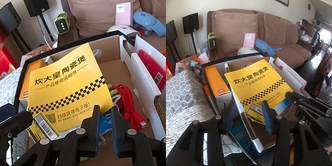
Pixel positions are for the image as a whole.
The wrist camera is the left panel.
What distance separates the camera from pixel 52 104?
6.40 inches

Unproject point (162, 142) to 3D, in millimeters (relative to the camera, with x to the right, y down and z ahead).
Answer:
(50, 41, 57)

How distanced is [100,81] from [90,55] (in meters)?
0.049

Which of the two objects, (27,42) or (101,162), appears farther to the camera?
(27,42)

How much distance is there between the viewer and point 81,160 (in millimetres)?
139

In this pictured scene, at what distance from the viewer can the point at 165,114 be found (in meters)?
0.105

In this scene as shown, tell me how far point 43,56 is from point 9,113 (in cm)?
20.4

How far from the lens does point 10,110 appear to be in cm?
14.0

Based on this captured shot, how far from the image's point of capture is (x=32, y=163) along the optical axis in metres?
0.055

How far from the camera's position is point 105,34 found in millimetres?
309

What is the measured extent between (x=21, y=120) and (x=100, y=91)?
97 mm

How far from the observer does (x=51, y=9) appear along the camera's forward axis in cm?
94.1

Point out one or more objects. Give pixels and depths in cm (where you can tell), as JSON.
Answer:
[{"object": "red label", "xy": [157, 73], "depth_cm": 17.7}, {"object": "blue packet", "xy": [105, 121], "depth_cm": 11.9}, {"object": "red cable", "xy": [126, 102]}]

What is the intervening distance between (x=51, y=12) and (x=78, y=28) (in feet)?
1.478

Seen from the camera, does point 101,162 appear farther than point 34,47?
No

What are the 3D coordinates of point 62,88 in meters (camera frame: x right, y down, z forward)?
(-0.031, 0.008, 0.172)

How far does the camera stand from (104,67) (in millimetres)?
265

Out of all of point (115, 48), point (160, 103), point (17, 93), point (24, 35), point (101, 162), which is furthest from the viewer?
point (24, 35)
